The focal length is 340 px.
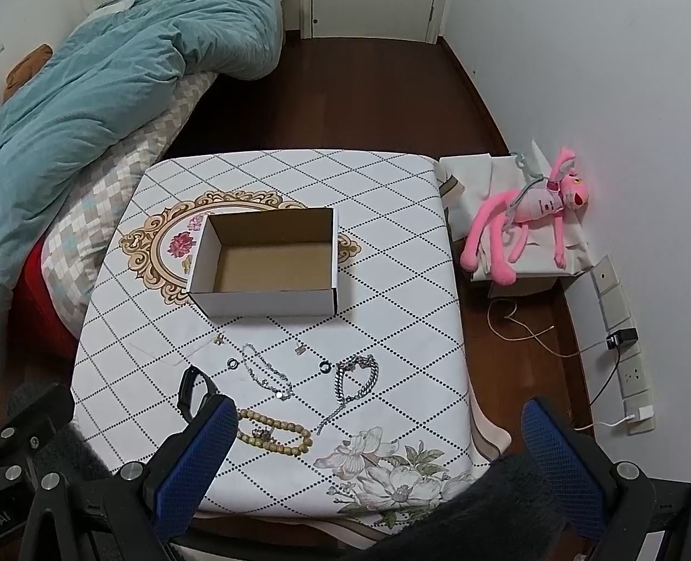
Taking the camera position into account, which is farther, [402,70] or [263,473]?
[402,70]

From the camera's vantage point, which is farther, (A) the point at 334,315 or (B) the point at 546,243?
(B) the point at 546,243

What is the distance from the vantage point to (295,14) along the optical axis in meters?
1.745

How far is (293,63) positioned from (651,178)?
1878 millimetres

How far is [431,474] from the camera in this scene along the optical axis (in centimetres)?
33.3

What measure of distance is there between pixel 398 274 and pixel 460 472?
274 mm

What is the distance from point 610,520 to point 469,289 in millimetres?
957

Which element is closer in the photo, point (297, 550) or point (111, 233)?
point (297, 550)

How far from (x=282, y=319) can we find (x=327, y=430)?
15.1cm

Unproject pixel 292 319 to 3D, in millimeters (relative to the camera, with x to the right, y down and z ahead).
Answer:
(-69, 50, 431)

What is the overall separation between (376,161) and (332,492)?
0.522 m

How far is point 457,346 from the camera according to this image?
410 mm

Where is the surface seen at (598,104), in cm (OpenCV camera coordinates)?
(62.3, -46.8, 59.9)

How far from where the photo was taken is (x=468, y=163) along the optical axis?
0.919 meters

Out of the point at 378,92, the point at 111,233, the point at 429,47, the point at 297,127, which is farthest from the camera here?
the point at 429,47

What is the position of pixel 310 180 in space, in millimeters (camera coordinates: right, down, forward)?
(-60, -169, 556)

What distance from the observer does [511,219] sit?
818mm

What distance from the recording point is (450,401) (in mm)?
375

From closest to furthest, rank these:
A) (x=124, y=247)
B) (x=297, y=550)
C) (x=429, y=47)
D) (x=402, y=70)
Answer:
(x=297, y=550), (x=124, y=247), (x=402, y=70), (x=429, y=47)

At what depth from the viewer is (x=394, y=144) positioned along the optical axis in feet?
4.255

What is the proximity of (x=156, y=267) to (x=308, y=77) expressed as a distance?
5.090ft

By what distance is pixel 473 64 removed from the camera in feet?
4.670

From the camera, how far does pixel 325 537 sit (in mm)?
369
